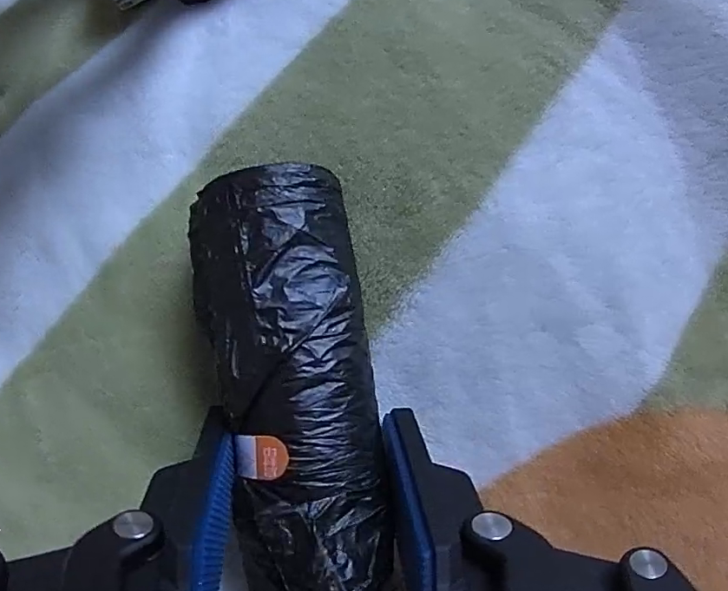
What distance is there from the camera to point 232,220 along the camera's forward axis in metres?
0.11

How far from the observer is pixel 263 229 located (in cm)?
10.7

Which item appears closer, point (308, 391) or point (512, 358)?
point (308, 391)

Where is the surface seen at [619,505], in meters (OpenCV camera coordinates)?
(0.063, 0.050, 0.110)

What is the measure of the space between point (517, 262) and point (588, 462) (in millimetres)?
51

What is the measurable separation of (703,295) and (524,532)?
0.268ft

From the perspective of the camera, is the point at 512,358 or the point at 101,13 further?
the point at 101,13

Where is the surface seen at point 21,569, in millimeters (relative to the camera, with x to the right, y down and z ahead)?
(-54, 46, 64)

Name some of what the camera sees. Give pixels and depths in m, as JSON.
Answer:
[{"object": "blanket", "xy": [611, 132], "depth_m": 0.127}]

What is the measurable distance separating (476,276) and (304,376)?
50 mm

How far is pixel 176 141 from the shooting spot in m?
0.14

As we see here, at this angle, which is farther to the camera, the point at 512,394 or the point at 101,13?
the point at 101,13

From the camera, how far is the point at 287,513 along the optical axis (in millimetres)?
95

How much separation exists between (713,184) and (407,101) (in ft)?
0.29

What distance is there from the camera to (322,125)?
13.8 centimetres

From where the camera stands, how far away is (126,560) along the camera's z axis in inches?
2.66

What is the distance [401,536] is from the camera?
9.6 centimetres

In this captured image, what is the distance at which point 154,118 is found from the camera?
0.471 feet
